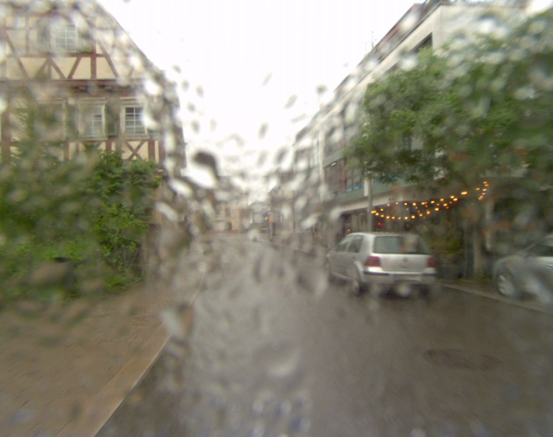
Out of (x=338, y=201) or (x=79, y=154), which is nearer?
(x=79, y=154)

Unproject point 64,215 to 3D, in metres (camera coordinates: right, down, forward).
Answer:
(-5.98, -0.07, 11.65)

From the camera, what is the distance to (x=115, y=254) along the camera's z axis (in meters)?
10.5

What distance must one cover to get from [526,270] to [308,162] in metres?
27.4

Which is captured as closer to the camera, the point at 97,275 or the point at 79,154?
the point at 97,275

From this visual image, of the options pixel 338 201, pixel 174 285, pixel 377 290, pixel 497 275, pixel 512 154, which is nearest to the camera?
pixel 377 290

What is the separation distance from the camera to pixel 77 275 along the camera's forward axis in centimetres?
909

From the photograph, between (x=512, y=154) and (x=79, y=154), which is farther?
(x=79, y=154)

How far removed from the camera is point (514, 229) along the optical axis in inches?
898

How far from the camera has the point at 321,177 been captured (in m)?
31.1

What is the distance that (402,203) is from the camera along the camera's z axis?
1955 centimetres

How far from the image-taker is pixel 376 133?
10967 millimetres

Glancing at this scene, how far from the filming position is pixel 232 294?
10469 mm

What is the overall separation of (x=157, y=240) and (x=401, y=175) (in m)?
8.74

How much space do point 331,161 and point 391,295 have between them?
21323mm

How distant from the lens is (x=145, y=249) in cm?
1229

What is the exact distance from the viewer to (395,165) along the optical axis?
14.5 metres

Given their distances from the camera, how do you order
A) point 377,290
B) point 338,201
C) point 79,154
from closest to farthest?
point 377,290, point 79,154, point 338,201

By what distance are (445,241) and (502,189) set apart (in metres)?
8.06

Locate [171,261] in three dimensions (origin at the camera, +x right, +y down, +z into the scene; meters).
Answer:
(-4.84, 1.98, 19.01)

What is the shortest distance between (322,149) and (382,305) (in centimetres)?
2266

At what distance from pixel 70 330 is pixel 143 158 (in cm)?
903

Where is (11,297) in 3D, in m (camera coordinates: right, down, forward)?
(-6.06, 1.81, 9.37)
